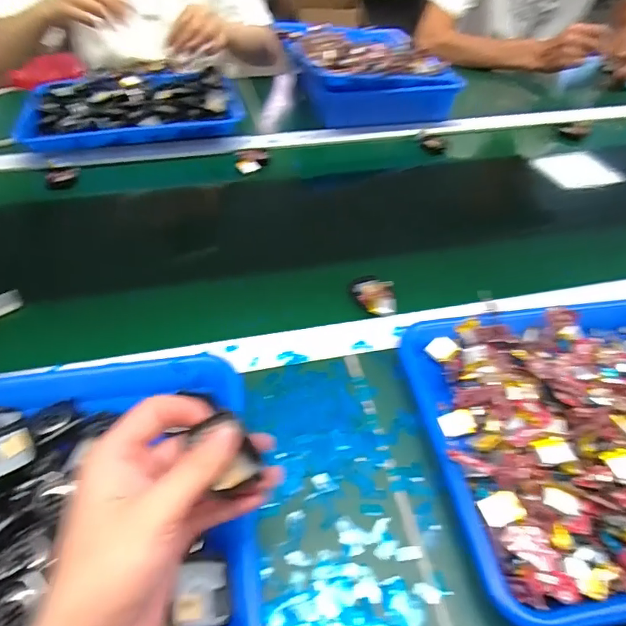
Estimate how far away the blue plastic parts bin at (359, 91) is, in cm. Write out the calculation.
Edges: (298, 77), (464, 78)
Physical size ~ 30.4 cm
Size in pixels = sqrt((464 - 298)**2 + (78 - 77)**2) = 166 px
Focal length ~ 470 px
Depth = focal length * physical size / size in pixels = 470 * 30.4 / 166 = 86.1 cm
